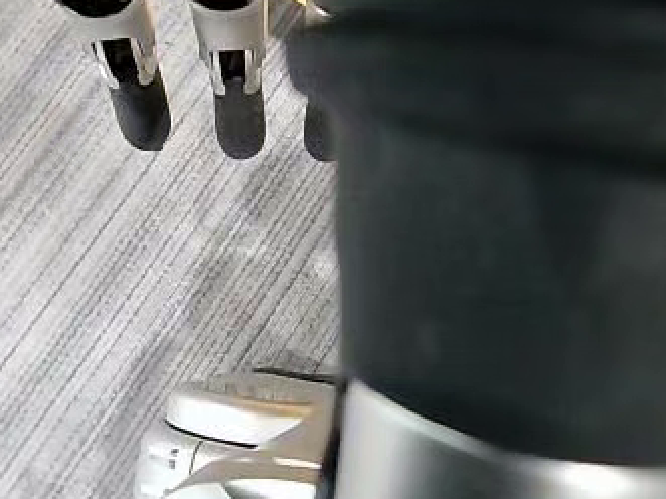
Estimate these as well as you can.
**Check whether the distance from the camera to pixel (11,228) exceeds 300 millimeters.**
Yes.

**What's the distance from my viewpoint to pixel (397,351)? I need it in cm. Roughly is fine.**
7 centimeters.

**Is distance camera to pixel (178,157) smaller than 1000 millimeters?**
Yes.

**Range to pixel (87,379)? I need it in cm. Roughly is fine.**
53 centimeters.

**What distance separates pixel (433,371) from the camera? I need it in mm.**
64 millimeters.

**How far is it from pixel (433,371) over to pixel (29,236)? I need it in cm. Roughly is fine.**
56 centimeters.

